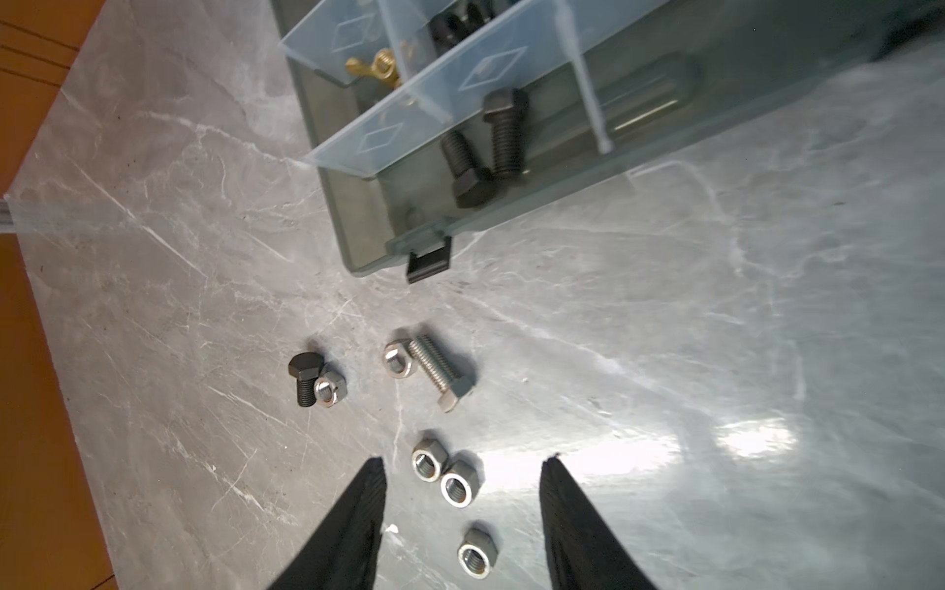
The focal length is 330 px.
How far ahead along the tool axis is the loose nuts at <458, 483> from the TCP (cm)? 8.9 centimeters.
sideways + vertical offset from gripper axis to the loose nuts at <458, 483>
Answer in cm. Left: 0.4 centimeters / down: 13.0 centimeters.
